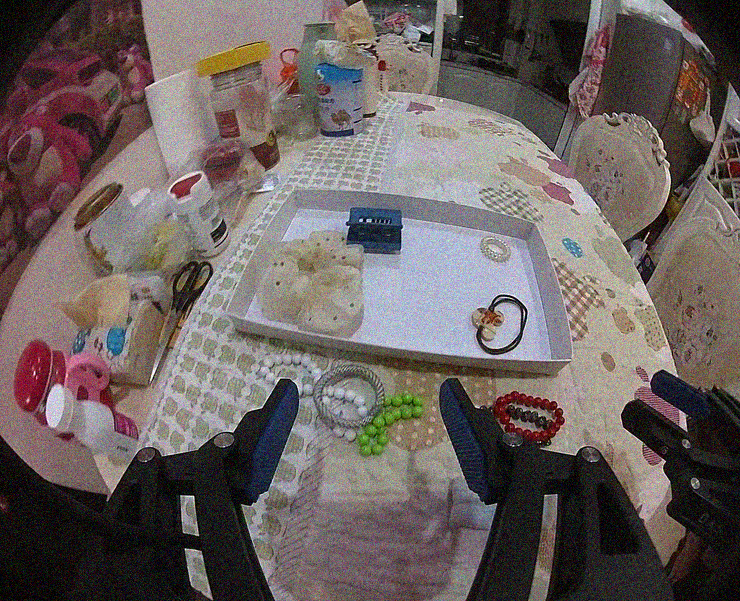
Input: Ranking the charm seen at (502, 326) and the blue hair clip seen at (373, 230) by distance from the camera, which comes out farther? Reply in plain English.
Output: Of the charm seen at (502, 326) and the blue hair clip seen at (373, 230), the more distant from the viewpoint is the blue hair clip.
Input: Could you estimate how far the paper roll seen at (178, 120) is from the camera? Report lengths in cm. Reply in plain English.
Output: From the viewpoint of this photo, the paper roll seen at (178, 120) is 29.3 centimetres away.
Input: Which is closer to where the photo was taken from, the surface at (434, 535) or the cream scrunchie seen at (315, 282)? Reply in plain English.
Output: Between the surface at (434, 535) and the cream scrunchie seen at (315, 282), the one that comes first in depth is the surface at (434, 535).
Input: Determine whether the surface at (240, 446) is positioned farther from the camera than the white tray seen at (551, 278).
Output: no
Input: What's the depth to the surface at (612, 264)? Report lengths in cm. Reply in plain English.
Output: The camera is separated from the surface at (612, 264) by 34.4 centimetres.
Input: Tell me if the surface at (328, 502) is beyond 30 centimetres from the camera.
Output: no
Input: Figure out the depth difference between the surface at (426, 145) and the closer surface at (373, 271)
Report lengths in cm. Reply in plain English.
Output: Taking the surface at (373, 271) as the reference, the surface at (426, 145) is farther away by 20.6 centimetres.
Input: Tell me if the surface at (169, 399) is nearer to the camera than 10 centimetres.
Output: no
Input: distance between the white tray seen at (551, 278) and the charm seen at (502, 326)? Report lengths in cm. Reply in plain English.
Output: The vector from the white tray seen at (551, 278) to the charm seen at (502, 326) has a length of 9.4 centimetres.
